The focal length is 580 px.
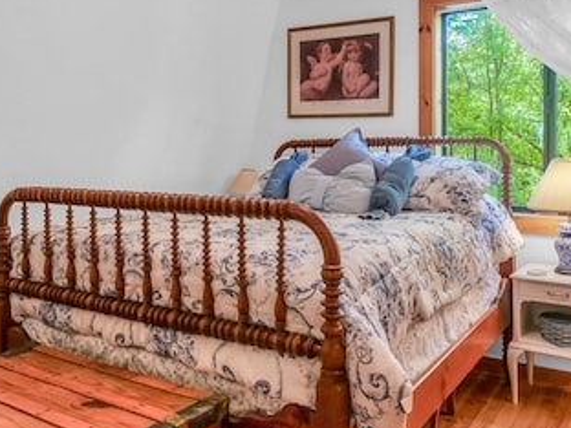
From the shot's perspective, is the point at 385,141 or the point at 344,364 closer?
the point at 344,364

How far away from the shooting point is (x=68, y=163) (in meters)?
3.13

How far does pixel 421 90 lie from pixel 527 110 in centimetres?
67

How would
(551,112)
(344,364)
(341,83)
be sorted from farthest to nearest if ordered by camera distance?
(341,83) > (551,112) > (344,364)

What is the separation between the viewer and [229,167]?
431 centimetres

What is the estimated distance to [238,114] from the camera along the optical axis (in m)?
4.28

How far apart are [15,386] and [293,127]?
2.89 metres

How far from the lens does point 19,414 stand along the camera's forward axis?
163cm

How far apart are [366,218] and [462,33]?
67.1 inches

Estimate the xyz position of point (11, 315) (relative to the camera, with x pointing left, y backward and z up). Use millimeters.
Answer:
(1083, -2366, -394)

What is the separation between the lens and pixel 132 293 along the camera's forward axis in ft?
6.65

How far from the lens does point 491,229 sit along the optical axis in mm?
2928

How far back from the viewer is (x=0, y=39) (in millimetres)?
2737

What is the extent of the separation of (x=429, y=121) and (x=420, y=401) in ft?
6.96

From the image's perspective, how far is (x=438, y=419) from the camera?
2.87 metres

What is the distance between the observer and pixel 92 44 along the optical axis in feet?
10.3

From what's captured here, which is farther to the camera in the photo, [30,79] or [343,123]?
[343,123]

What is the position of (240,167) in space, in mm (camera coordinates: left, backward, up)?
(341, -4448, 370)

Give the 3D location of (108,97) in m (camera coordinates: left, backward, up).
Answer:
(1.01, -3.29, 0.67)

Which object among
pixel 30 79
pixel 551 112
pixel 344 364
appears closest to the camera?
pixel 344 364

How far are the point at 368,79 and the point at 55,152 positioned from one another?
6.84ft

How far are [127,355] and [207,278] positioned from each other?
46 cm

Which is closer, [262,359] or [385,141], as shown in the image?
[262,359]
